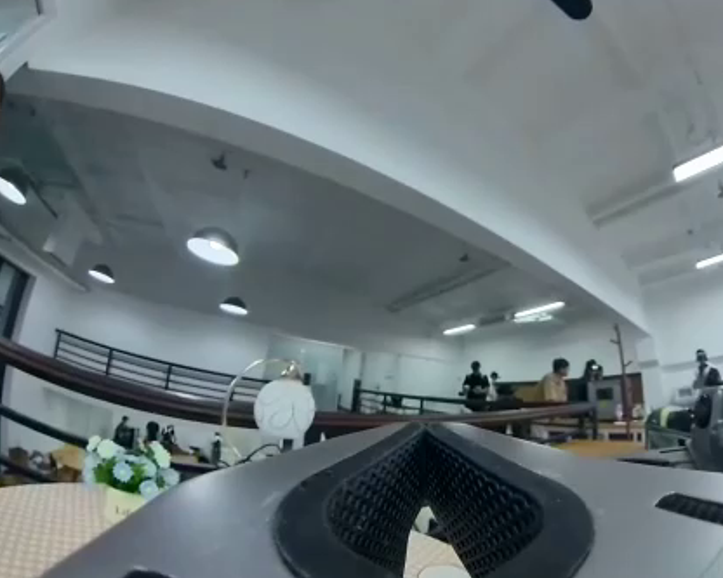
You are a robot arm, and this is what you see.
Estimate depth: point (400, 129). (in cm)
148.3 centimeters
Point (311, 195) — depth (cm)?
306.1 centimeters
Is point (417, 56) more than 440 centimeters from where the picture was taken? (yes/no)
no
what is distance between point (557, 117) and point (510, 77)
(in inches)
26.3 inches
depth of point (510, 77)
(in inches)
68.1 inches
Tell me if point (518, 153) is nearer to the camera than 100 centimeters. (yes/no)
no
